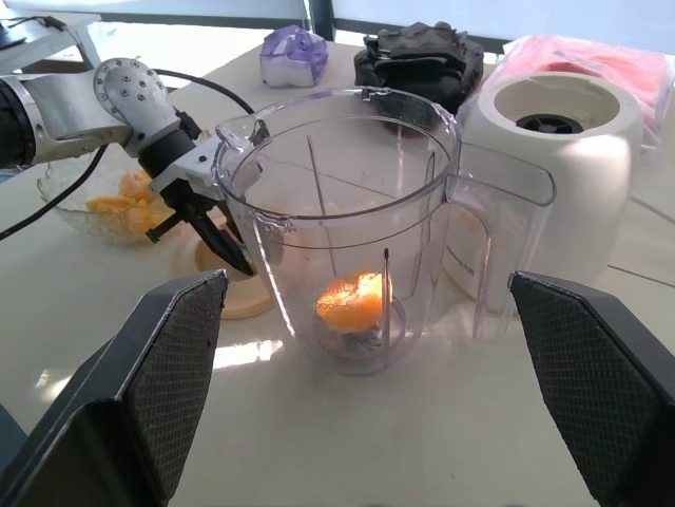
[request] Am I right that the spot at pixel column 528, row 297 is closer to the camera than the spot at pixel column 621, row 58, or not?
[reply] Yes.
[request] Range to the spot at pixel column 348, row 315?
[reply] 26.0 centimetres.
[request] Depth check: which is nearer the camera, the spot at pixel column 145, row 351 or the spot at pixel column 451, row 64?
[reply] The spot at pixel column 145, row 351.
